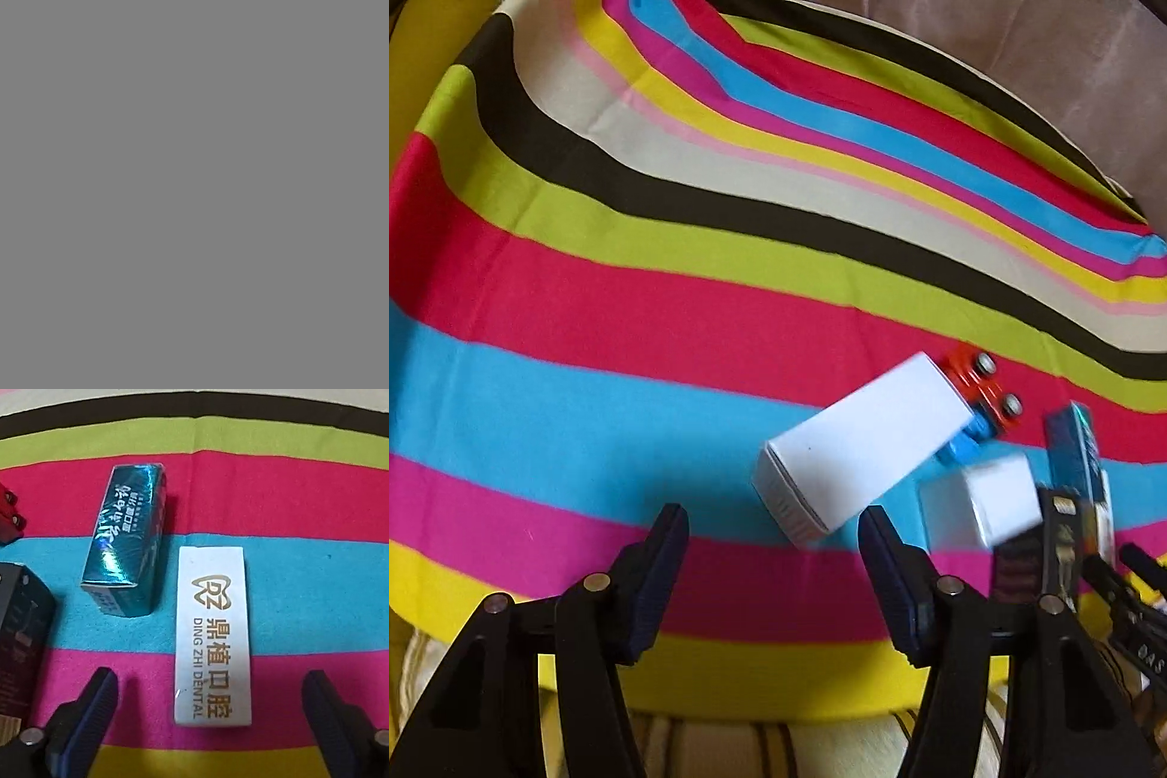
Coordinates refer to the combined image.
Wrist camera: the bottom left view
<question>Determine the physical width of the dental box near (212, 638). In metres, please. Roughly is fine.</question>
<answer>0.03m</answer>
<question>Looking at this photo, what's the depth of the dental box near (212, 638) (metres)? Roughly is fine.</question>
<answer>0.13m</answer>
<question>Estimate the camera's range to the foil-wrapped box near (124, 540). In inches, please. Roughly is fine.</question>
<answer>5in</answer>
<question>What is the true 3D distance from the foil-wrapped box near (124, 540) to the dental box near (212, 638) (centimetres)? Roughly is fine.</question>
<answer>5cm</answer>
